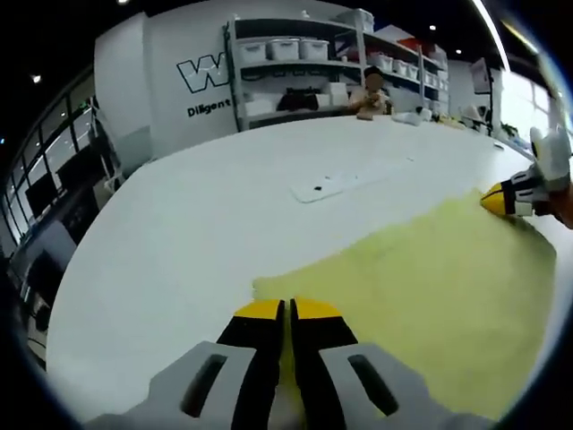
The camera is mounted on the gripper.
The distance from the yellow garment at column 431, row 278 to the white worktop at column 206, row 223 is 23.0 cm.
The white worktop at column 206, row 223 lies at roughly 20.8 cm from the camera.
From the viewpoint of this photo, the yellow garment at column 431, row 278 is 10.9 cm away.
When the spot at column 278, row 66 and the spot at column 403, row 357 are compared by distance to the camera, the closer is the spot at column 403, row 357.
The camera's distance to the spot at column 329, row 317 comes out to 8.5 cm.
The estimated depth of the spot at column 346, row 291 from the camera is 11.6 cm.
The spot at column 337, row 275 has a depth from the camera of 12.9 cm.
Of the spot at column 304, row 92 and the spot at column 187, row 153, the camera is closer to the spot at column 187, row 153.
